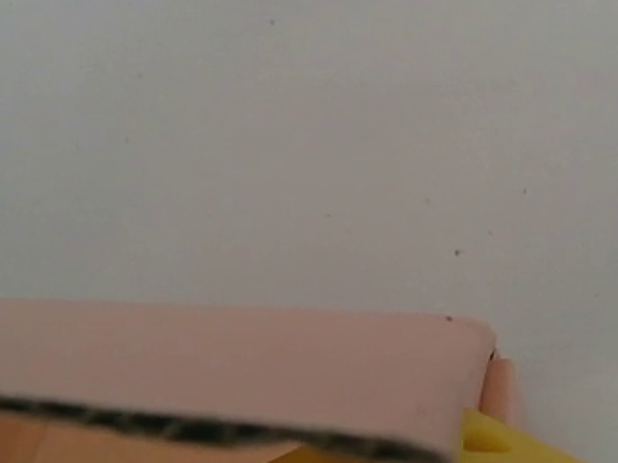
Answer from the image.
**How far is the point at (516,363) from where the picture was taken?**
Depth: 0.190 m.

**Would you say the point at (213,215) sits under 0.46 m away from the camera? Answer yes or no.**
Yes.

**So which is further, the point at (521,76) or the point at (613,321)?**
The point at (521,76) sits farther back.

